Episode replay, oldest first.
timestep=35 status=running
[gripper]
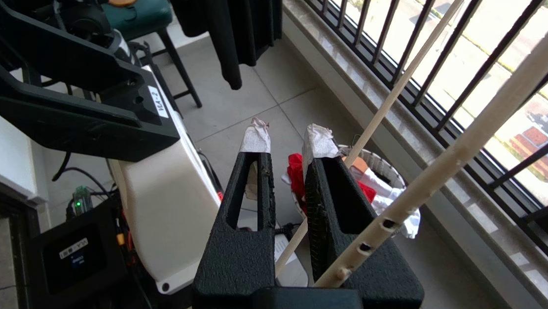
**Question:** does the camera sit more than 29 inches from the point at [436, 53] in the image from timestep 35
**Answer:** Yes

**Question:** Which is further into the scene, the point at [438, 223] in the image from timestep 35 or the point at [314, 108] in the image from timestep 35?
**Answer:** The point at [314, 108] in the image from timestep 35

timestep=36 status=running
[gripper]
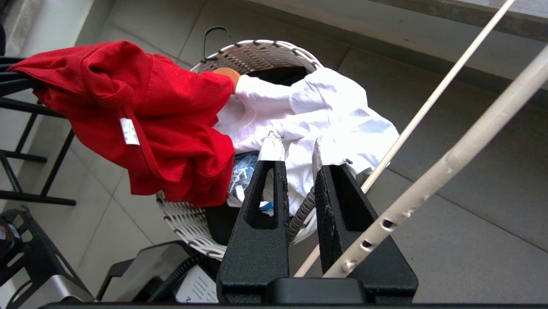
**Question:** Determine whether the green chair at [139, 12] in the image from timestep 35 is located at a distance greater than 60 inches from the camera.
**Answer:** No

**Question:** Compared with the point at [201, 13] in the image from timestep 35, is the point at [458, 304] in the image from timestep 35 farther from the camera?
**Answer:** Yes

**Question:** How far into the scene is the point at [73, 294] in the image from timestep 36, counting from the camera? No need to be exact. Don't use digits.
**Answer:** Nineteen inches

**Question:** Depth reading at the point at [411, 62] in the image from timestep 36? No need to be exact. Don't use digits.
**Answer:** Twenty-five inches

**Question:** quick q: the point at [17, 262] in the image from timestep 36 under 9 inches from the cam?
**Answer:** No

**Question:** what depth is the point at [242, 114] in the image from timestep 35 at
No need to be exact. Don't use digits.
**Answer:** Sixty-five inches

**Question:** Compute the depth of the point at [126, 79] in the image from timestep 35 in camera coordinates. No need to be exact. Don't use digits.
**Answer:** Eleven inches

